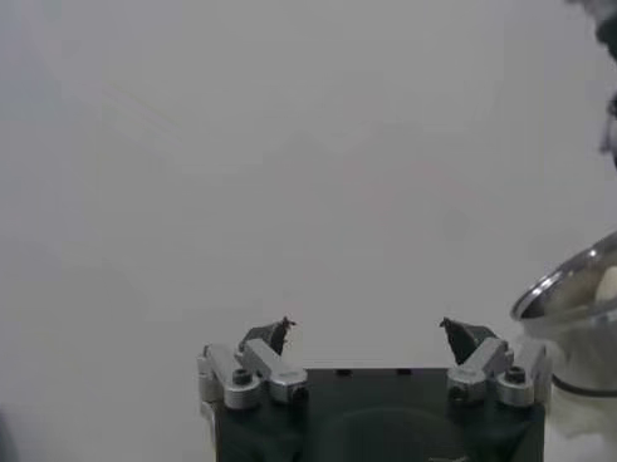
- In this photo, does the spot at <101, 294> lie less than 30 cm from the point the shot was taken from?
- nope
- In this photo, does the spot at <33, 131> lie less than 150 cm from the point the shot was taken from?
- yep
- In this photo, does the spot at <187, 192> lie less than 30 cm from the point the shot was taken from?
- nope
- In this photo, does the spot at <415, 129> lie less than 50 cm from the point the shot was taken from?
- nope
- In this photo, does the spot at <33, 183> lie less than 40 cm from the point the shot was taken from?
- nope
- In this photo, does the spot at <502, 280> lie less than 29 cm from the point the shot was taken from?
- nope
